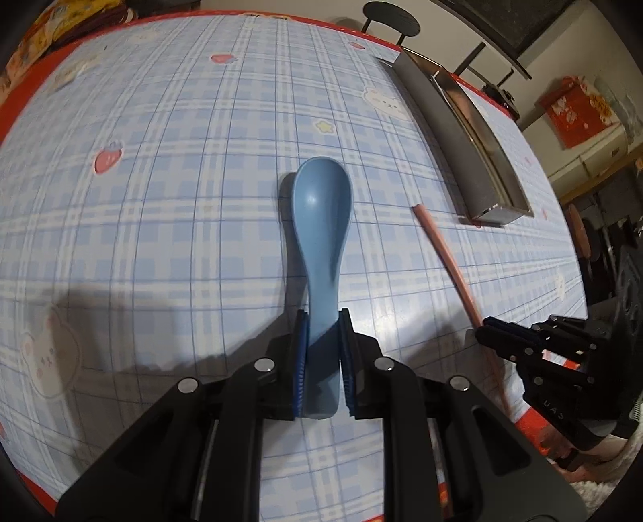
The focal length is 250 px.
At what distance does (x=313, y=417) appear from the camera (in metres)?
0.103

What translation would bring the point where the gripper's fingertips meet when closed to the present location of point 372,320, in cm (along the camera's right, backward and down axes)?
(3.1, -1.3, 0.3)

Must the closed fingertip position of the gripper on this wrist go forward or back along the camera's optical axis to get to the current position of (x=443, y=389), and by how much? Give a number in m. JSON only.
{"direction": "back", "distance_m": 0.065}

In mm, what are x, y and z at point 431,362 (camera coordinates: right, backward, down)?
(75, -147, 72)

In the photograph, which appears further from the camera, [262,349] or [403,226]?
[403,226]

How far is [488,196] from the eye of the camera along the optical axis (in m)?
0.184

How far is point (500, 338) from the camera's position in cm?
14.5

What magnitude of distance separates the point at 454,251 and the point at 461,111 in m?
0.242

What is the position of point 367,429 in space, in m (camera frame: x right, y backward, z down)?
(0.027, -0.120, 0.102)

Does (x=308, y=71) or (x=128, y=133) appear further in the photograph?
(x=308, y=71)

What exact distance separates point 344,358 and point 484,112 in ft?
1.841

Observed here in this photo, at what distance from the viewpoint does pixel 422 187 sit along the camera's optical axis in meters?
0.199

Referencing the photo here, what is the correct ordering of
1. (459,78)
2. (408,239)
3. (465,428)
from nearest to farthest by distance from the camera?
(465,428)
(408,239)
(459,78)

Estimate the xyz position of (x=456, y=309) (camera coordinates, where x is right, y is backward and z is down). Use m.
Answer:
(0.104, -0.169, 0.040)

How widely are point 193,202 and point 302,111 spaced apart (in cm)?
12.1

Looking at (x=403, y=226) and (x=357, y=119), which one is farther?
(x=357, y=119)

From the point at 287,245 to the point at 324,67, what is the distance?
0.746 feet

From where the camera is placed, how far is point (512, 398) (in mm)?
165

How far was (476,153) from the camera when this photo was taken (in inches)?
7.39

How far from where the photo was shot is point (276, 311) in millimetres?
127

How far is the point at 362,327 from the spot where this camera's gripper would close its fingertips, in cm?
2.7

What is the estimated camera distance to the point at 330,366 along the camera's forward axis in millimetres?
107

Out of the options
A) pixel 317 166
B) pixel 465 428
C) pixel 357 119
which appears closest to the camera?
pixel 465 428

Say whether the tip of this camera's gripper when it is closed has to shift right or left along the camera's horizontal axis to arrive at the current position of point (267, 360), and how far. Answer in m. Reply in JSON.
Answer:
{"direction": "left", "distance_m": 0.019}

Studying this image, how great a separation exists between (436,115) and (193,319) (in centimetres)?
30.2

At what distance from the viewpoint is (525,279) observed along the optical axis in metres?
0.224

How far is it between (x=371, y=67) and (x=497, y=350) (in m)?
0.356
